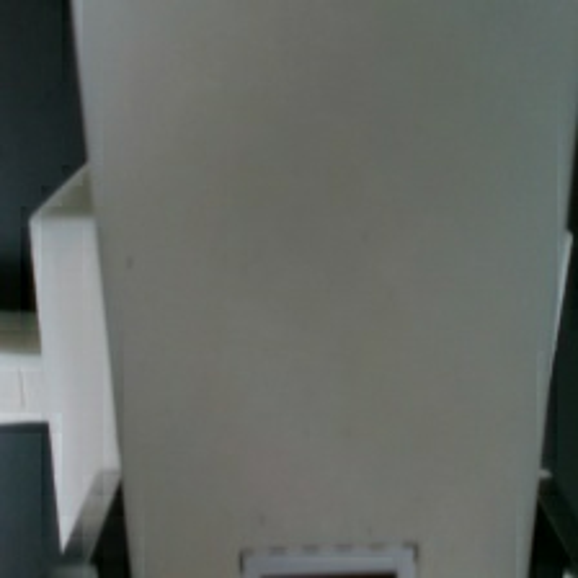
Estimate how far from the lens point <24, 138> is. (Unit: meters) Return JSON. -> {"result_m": 0.205}
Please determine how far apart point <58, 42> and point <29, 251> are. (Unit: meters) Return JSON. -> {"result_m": 0.063}
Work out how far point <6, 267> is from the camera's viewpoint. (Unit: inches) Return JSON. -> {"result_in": 8.4}
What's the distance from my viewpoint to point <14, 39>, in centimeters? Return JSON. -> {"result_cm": 19.6}
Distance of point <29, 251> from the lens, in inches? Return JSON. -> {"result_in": 8.4}
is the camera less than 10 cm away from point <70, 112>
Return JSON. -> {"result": false}
